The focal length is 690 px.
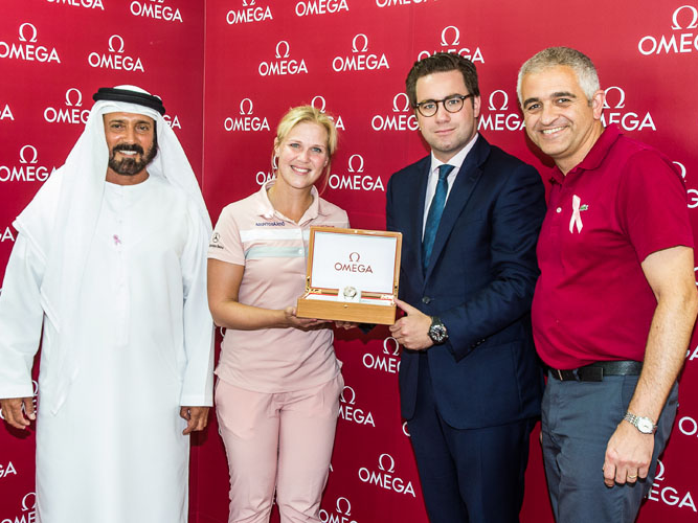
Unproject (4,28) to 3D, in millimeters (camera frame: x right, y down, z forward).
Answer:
(-1634, -1105, 3250)

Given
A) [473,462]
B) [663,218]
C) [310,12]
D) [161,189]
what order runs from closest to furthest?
1. [663,218]
2. [473,462]
3. [161,189]
4. [310,12]

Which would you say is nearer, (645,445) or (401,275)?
(645,445)

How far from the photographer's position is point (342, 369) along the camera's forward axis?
146 inches

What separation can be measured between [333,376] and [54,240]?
4.26 ft

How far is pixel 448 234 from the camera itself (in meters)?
2.51

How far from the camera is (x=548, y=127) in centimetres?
229

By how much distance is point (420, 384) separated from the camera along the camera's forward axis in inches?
105

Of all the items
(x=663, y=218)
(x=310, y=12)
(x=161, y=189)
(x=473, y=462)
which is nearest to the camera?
(x=663, y=218)

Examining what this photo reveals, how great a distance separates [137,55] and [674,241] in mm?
3026

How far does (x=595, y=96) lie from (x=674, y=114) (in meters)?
0.49

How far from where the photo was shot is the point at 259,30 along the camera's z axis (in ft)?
12.9

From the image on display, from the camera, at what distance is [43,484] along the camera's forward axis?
9.46 feet

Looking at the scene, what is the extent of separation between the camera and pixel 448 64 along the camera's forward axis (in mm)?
2597

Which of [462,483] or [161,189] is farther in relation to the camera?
[161,189]

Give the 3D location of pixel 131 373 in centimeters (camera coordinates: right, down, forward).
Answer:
(-92, 48, 291)

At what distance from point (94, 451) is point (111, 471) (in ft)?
0.36

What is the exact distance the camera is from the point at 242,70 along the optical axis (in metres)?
4.01

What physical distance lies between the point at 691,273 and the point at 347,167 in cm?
197

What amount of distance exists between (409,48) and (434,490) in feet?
6.55

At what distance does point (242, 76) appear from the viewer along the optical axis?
13.2ft

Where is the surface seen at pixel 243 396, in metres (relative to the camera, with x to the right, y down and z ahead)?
(-0.45, 0.57, 2.91)

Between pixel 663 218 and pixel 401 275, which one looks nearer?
pixel 663 218
